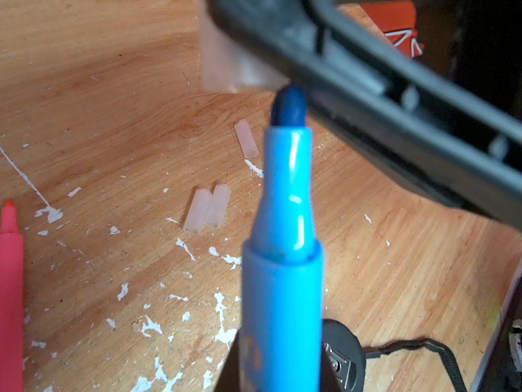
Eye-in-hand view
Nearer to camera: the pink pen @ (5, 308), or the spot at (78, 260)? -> the pink pen @ (5, 308)
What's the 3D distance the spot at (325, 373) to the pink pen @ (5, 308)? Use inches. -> ~8.3 in
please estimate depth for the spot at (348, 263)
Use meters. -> ~0.299 m
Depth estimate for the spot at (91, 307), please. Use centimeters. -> ~21.5 cm
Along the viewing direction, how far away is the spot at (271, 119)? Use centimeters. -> ~5.4 cm
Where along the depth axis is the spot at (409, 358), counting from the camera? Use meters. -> ~0.284 m
